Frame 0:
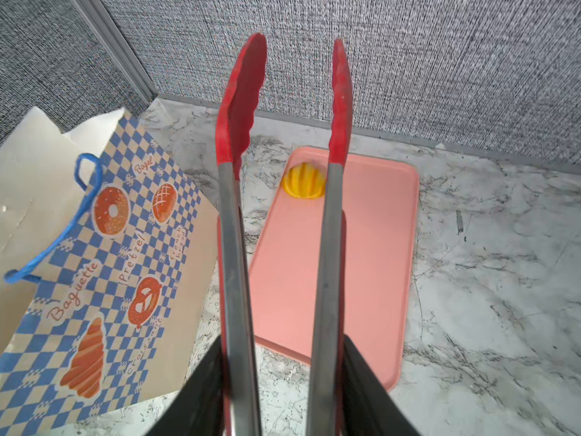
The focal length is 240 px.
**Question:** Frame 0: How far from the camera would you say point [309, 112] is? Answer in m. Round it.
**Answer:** It's about 0.61 metres away.

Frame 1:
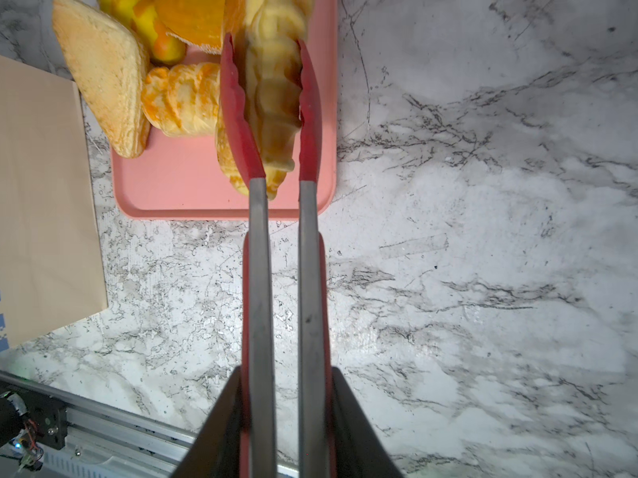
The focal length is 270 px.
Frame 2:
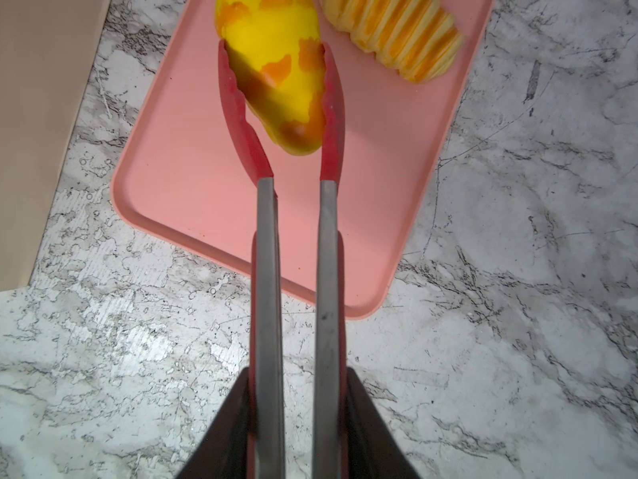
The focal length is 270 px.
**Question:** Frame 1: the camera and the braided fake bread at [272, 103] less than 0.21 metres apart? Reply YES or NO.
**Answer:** YES

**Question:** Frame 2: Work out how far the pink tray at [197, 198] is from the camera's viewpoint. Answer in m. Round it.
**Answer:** Approximately 0.24 metres.

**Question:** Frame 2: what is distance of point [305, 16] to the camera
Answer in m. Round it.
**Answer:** Roughly 0.12 metres from the viewpoint.

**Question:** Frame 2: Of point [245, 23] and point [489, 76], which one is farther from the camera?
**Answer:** I'd go with point [489, 76].

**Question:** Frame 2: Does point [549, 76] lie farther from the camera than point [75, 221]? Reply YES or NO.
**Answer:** YES

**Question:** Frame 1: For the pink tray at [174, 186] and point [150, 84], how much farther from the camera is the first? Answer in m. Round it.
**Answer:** My estimate is 0.05 metres.

